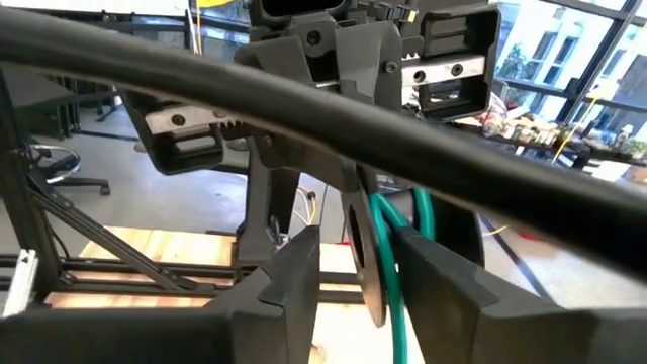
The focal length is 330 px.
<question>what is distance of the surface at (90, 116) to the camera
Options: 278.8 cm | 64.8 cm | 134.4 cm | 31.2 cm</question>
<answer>278.8 cm</answer>
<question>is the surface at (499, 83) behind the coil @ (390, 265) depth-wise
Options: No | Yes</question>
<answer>Yes</answer>
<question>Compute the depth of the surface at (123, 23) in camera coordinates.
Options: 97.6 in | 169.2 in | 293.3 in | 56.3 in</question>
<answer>97.6 in</answer>
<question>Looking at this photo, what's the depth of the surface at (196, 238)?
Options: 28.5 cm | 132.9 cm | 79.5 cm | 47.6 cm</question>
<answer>79.5 cm</answer>
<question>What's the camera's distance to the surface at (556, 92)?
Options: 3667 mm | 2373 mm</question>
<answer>3667 mm</answer>
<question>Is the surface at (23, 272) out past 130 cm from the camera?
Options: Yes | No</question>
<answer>No</answer>
